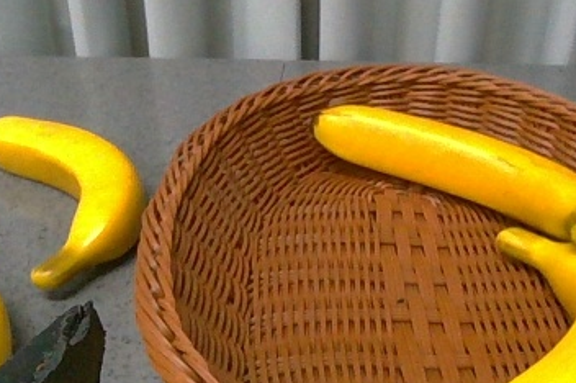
Align with the banana basket at (x=197, y=267): left or right? -> Left.
From the tips of the fingers, how far forward along the approach axis is the banana basket at (x=197, y=267), in m? -> 0.163 metres.
